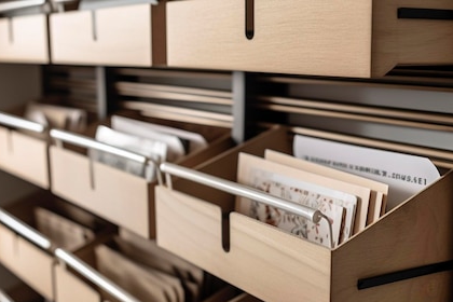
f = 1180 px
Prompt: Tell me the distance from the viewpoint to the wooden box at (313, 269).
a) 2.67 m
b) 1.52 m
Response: b) 1.52 m

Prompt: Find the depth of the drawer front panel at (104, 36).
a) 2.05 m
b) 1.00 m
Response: a) 2.05 m

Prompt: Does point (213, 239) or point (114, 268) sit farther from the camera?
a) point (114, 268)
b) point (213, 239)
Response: a) point (114, 268)

